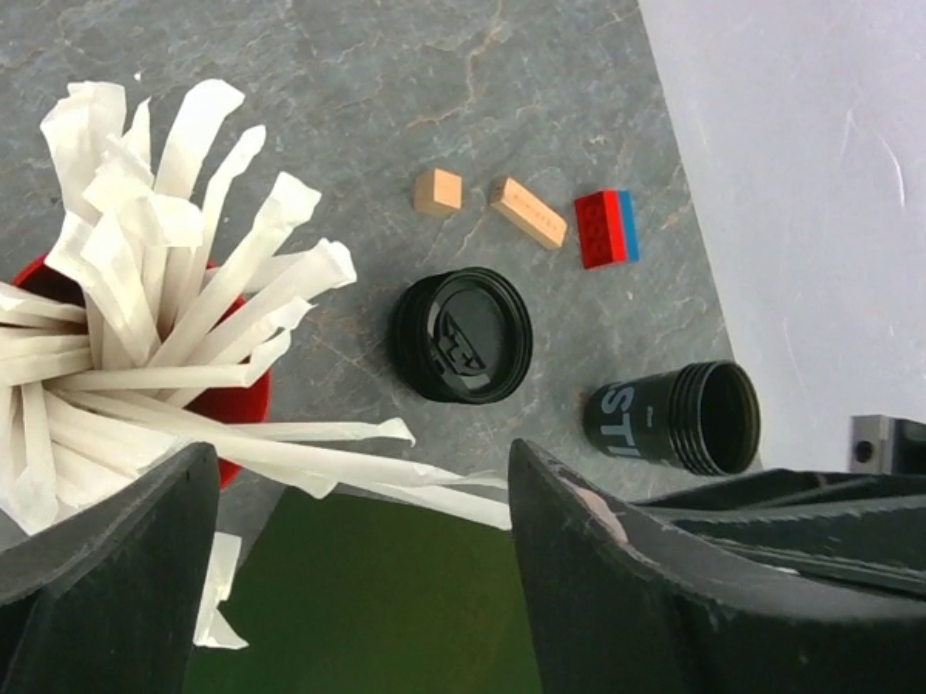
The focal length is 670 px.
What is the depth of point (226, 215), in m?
0.419
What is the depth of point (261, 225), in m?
0.211
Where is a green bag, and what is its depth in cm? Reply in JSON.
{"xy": [383, 617], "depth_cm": 28.6}
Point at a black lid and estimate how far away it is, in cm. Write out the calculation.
Position in the image: (459, 336)
Opposite edges: (386, 336), (531, 336)
Apparent size = 531 - 386 = 145 px
True size ≈ 10.3 cm
Distance from the camera = focal length × true size / apparent size = 670 × 10.3 / 145 = 47.6 cm
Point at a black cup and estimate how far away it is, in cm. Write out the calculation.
Position in the image: (673, 418)
Opposite edges: (672, 372), (672, 466)
Apparent size = 466 - 372 = 94 px
True size ≈ 7.4 cm
Distance from the camera = focal length × true size / apparent size = 670 × 7.4 / 94 = 52.7 cm
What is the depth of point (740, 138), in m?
0.684
